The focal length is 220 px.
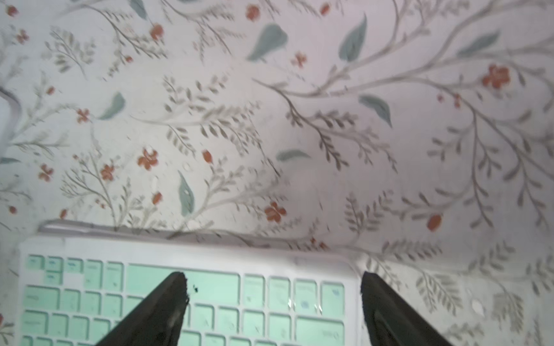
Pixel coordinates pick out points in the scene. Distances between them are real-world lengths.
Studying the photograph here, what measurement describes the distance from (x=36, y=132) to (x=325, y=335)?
0.27 meters

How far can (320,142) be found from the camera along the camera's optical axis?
0.15m

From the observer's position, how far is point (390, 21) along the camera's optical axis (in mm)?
145

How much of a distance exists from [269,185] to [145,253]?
101mm

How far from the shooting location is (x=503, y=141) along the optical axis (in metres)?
0.14

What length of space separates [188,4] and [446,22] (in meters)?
0.18

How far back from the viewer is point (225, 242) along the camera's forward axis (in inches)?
6.24

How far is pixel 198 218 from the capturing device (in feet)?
0.53

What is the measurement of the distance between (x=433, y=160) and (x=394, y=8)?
99 mm

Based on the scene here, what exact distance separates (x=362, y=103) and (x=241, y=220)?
0.11 m

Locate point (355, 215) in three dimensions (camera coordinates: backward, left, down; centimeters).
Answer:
(-14.7, -5.2, 2.6)

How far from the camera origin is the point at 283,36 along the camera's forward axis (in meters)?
0.15

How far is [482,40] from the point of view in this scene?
0.454 feet

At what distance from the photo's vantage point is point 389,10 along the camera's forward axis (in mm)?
145

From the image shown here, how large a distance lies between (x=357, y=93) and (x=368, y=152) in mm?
39

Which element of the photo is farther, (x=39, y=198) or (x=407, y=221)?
(x=39, y=198)

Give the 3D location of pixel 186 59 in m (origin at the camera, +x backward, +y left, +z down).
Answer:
(-0.163, 0.070, -0.082)

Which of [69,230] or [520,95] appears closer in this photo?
[520,95]

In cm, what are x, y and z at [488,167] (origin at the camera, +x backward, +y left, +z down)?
(-13.8, -13.3, -0.4)

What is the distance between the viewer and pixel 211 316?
0.15m

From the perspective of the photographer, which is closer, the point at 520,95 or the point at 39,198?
the point at 520,95
